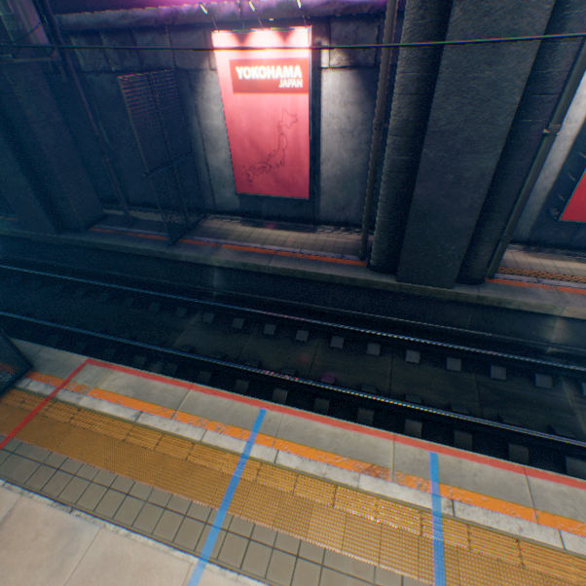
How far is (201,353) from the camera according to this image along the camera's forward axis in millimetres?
8691

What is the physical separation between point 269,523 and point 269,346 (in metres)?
4.66

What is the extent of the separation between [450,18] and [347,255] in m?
5.98

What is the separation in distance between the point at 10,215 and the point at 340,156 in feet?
46.5

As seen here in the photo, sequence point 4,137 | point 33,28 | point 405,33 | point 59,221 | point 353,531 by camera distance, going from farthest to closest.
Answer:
point 59,221 → point 4,137 → point 33,28 → point 405,33 → point 353,531

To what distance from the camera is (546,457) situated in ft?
20.4

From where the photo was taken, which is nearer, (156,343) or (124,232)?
(156,343)

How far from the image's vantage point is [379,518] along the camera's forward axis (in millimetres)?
4517

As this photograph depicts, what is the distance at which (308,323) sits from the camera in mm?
9127

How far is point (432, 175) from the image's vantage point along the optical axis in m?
6.93

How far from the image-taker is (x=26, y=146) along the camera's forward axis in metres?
10.2

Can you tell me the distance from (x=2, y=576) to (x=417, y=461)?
605 cm

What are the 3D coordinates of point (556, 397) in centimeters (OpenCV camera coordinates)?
(615, 244, 724)

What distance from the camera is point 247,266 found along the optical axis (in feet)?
33.1

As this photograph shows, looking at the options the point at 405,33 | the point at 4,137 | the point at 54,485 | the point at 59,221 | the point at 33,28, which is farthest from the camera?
the point at 59,221

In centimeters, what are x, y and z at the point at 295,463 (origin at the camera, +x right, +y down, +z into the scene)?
(4, 282, 516)

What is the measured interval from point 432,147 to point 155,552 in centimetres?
856

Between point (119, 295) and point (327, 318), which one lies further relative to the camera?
point (119, 295)

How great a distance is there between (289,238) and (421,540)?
8790 mm

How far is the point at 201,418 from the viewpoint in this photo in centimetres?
588

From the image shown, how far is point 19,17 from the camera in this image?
759cm

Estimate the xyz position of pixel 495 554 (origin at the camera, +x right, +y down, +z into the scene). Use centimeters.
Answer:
(271, 348, 415)

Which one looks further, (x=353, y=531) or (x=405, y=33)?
(x=405, y=33)
